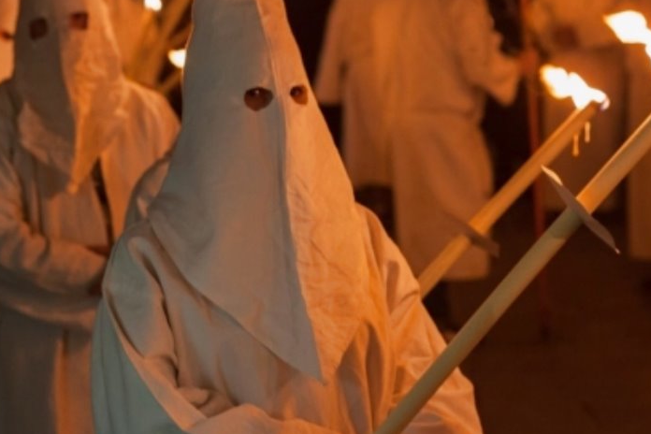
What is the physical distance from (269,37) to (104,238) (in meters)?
1.96

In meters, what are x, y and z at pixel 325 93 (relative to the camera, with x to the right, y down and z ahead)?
(0.00, -0.87, 11.03)

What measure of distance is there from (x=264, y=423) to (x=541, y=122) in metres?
10.8

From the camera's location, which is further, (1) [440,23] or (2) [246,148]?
(1) [440,23]

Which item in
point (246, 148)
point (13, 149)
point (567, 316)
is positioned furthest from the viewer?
point (567, 316)

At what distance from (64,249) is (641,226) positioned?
6594mm

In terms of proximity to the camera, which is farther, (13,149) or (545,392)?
(545,392)

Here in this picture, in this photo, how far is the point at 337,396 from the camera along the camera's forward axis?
320cm

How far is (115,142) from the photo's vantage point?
511cm

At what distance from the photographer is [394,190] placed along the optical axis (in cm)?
979

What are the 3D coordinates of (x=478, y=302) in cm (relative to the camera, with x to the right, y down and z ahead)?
(102, 57, 1053)

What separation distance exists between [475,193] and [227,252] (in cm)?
664

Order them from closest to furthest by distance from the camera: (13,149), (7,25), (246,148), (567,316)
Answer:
(246,148) → (13,149) → (7,25) → (567,316)

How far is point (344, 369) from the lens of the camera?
3.21 meters

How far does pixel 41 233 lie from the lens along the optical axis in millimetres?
4835

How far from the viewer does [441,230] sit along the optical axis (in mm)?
9624

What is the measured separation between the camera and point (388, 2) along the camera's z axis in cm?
974

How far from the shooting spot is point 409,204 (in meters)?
9.69

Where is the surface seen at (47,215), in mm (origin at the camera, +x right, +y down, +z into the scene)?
(-856, -4, 4842)

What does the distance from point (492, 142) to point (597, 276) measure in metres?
3.86

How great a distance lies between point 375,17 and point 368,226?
21.9ft

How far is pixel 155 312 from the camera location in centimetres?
305

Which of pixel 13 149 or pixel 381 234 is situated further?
pixel 13 149
